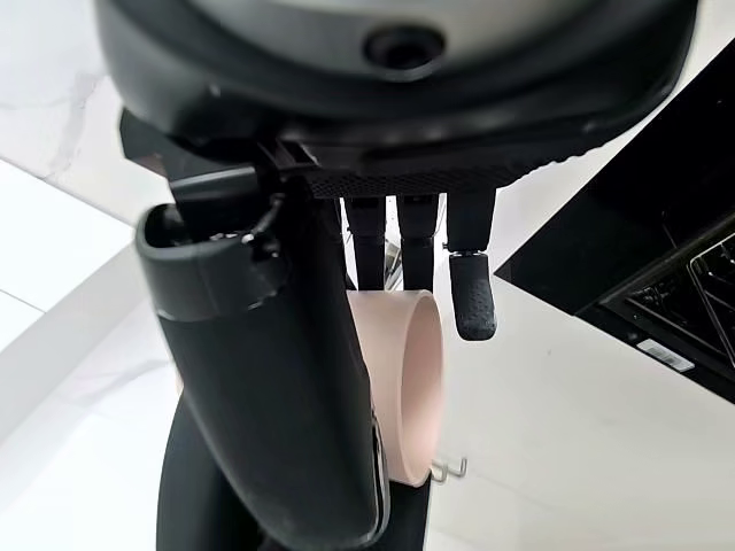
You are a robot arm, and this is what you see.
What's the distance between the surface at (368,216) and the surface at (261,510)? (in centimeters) approx 10.9 cm
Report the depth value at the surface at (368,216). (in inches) The surface at (368,216) sits about 5.8 in away.
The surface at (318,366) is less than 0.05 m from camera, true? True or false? false
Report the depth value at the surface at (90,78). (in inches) It's roughly 24.6 in from the lens.
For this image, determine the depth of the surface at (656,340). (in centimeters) Estimated at 34.8 cm.
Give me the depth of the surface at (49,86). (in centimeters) It's roughly 66.2 cm from the lens.
